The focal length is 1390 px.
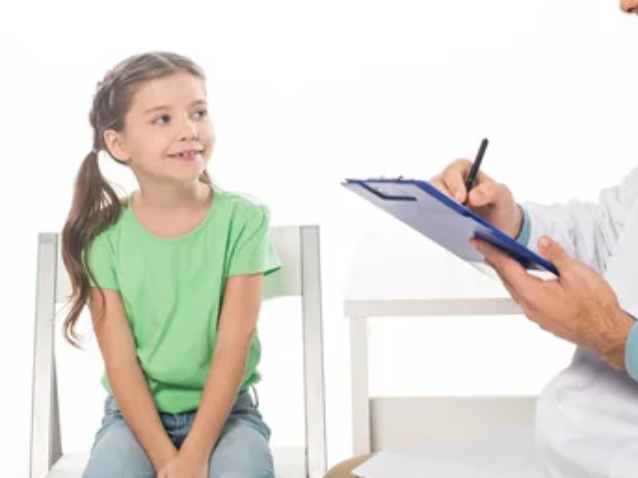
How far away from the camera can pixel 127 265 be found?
236cm

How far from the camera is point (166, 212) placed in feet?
7.91

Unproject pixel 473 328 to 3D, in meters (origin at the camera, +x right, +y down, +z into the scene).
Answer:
(0.43, 0.25, 3.85)

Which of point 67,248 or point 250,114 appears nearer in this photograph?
point 67,248

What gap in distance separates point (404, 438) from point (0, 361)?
1.72 meters

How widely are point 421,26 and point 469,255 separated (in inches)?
72.0

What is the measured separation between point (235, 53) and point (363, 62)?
33 cm

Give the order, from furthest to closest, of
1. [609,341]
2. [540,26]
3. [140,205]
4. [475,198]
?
[540,26] → [140,205] → [475,198] → [609,341]

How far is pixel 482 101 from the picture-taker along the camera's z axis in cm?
361

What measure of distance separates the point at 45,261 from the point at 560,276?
1.17 meters

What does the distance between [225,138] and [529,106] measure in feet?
2.60

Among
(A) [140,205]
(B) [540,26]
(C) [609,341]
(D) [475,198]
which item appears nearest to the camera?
(C) [609,341]

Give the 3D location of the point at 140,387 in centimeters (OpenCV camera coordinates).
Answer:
(-29, 24, 229)

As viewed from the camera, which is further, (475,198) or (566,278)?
(475,198)

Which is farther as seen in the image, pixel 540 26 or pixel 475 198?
pixel 540 26

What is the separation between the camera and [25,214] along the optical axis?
12.0ft

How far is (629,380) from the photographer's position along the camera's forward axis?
165 cm

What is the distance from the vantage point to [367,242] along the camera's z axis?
241 centimetres

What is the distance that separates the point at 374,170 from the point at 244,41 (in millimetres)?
475

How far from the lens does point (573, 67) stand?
3.58m

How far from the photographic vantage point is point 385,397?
2.28 metres

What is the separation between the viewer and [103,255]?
2.36 metres

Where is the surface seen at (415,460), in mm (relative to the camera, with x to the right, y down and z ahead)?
(130, 298, 1883)
